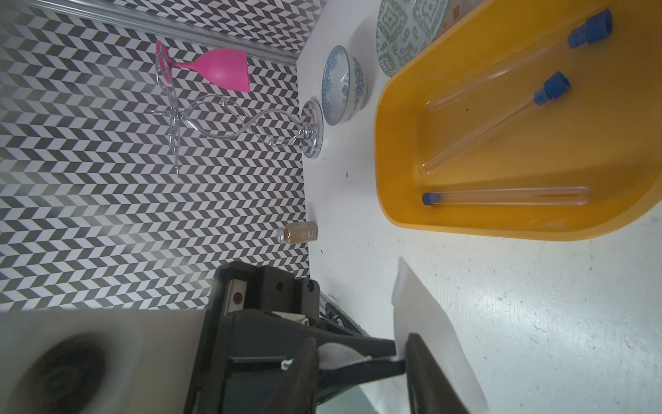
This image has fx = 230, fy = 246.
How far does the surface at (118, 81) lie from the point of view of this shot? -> 58.1 cm
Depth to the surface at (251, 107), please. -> 73.2 cm
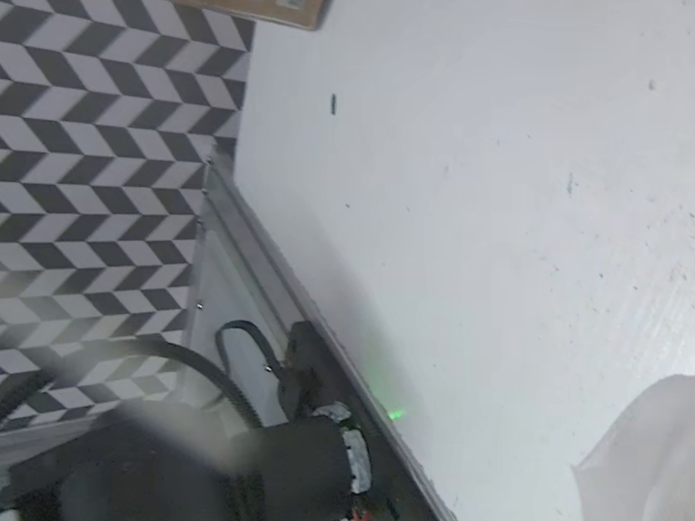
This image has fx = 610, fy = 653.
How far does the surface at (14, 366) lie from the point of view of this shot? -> 68.8 cm
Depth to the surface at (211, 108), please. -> 59.6 cm
